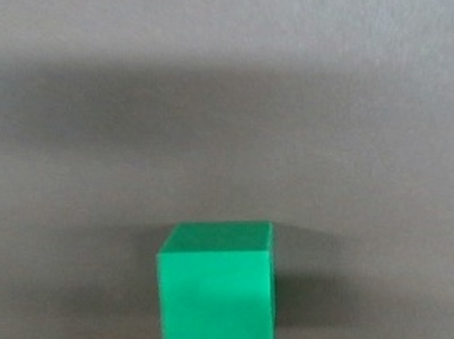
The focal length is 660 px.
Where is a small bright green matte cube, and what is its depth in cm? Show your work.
Pixel: (215, 265)
Edges: (161, 290), (273, 287)
Apparent size = √((273 − 161)² + (290 − 287)²) = 112 px
Physical size ≈ 3.5 cm
Distance = focal length × physical size / apparent size = 660 × 3.5 / 112 = 20.6 cm
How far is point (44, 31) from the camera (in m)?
0.22
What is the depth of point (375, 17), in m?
0.22
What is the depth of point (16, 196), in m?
0.23
